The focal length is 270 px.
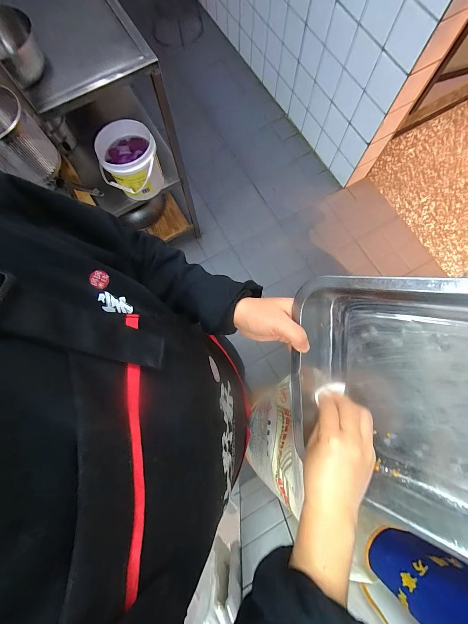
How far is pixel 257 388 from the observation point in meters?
1.34

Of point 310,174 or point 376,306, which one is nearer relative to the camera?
point 376,306

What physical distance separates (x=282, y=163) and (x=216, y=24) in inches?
40.40

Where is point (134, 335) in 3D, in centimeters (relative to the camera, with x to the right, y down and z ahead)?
(-8.5, 2.0, 23.0)

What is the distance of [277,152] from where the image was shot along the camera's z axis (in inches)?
59.39

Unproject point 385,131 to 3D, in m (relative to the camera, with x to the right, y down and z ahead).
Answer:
(0.670, -0.798, 1.196)

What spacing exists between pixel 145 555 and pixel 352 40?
62.19 inches

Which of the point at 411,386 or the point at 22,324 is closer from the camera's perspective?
the point at 22,324

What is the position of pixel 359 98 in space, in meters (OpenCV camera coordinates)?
(0.541, -0.924, 1.169)

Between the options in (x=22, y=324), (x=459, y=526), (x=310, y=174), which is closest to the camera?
(x=22, y=324)

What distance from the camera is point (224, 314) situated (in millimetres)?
324

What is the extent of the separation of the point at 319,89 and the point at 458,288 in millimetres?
1567

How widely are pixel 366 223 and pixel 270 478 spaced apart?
4.174 ft

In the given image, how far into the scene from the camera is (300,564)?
242 millimetres

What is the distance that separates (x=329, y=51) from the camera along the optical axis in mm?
1133

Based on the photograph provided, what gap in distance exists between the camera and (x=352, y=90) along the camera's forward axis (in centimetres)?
117.5

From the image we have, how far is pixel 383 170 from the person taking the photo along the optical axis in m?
1.67

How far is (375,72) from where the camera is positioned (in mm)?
1057

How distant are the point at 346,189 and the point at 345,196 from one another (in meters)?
0.05

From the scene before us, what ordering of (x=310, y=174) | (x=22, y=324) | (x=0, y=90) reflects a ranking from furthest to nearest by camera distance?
(x=310, y=174), (x=0, y=90), (x=22, y=324)

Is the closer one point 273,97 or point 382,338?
point 382,338

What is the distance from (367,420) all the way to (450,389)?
0.268 feet

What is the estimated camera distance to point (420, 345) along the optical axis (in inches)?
10.56
